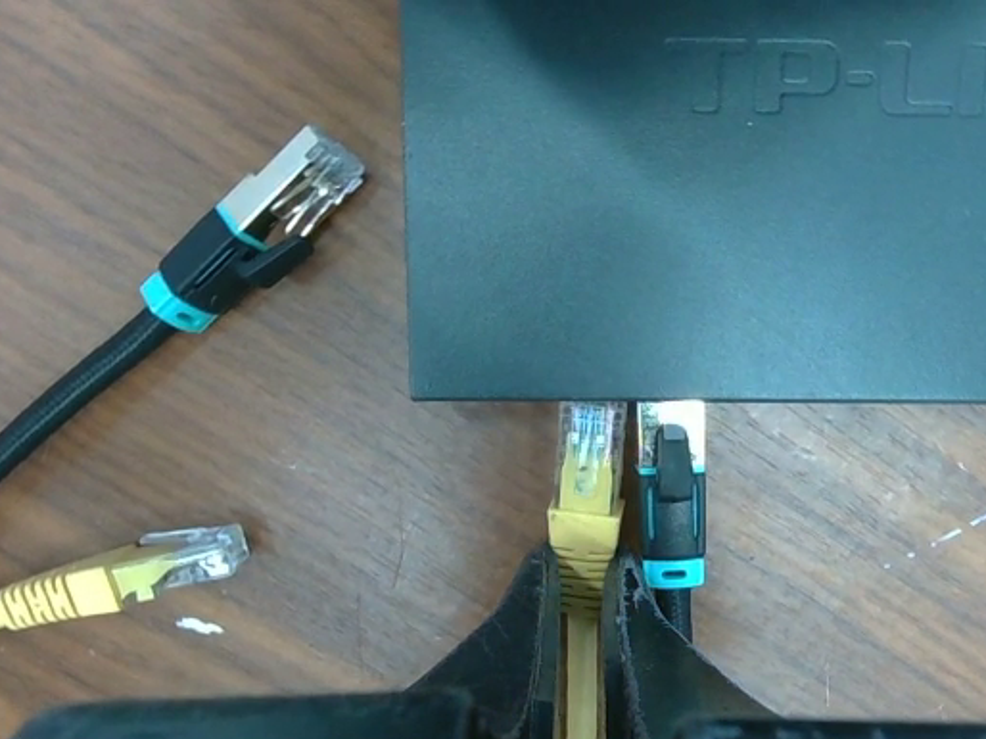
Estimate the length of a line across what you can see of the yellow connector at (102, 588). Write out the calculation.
Actual size ≈ 1.2 cm
Endpoints: (92, 556), (110, 613)
Size in the image = √((110 − 92)² + (613 − 556)²) = 60 px
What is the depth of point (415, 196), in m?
0.11
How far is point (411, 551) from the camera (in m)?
0.15
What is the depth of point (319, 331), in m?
0.14
